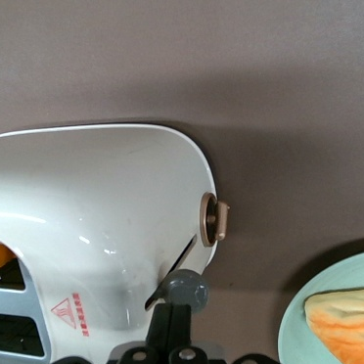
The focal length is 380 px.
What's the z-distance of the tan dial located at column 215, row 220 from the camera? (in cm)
27.0 centimetres.
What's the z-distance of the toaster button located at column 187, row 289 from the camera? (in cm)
17.9 centimetres.
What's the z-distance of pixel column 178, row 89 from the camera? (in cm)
29.5 centimetres.
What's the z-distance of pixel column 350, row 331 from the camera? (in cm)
27.1 centimetres.
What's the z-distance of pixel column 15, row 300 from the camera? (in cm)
19.5 centimetres.
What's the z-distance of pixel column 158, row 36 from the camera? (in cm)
28.8 centimetres.
